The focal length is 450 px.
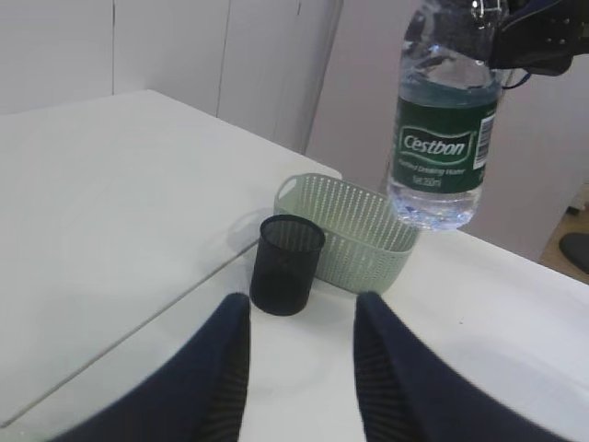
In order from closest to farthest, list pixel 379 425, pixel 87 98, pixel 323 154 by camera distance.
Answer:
pixel 379 425
pixel 87 98
pixel 323 154

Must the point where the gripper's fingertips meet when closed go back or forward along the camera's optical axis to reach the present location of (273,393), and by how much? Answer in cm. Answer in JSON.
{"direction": "forward", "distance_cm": 35.9}

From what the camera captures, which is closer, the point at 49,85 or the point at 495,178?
the point at 49,85

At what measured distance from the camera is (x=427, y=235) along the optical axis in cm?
82.1

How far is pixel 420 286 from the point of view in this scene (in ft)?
2.253

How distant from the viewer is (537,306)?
0.703m

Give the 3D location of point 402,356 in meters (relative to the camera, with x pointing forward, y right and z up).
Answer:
(0.085, 0.020, -0.028)

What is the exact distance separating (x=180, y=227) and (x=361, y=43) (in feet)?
4.421

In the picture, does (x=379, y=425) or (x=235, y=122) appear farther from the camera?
(x=235, y=122)

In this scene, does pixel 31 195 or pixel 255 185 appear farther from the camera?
pixel 255 185

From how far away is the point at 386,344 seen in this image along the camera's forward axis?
90mm

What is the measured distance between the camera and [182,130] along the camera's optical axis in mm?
1012

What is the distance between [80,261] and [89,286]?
0.169ft

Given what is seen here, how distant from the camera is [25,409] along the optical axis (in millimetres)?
418

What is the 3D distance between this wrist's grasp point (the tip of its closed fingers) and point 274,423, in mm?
379

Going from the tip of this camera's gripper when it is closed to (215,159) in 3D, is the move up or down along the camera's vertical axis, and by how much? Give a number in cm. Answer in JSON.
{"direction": "up", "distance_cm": 12.4}

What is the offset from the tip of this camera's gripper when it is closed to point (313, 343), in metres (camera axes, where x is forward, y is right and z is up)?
(0.430, 0.020, -0.135)

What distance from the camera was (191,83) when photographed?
1322 mm

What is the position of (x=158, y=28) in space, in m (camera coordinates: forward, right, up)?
(1.132, -0.338, 0.440)

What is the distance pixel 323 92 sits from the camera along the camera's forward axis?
1.944 m

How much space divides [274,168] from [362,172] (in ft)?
3.878

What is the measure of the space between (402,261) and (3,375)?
466 mm

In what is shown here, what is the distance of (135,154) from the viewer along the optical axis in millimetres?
875

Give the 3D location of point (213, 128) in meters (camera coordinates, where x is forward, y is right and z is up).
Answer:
(1.051, -0.188, 0.179)

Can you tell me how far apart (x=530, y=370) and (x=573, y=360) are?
0.268 feet

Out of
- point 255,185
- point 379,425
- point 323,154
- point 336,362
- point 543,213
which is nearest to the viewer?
point 379,425

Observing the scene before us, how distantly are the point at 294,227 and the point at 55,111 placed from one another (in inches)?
26.28
